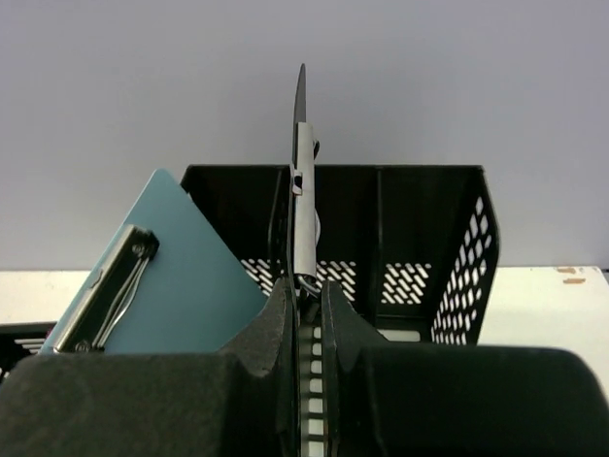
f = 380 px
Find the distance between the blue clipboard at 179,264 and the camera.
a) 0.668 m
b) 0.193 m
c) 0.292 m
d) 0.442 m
c) 0.292 m
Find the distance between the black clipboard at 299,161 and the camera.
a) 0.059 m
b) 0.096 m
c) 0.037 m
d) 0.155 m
d) 0.155 m
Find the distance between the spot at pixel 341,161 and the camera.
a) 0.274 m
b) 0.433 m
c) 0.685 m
b) 0.433 m
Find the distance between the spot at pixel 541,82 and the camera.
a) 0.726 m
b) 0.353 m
b) 0.353 m
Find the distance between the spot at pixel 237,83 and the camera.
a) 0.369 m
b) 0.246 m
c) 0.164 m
a) 0.369 m
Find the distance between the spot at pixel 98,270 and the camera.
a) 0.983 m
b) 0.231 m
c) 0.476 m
b) 0.231 m
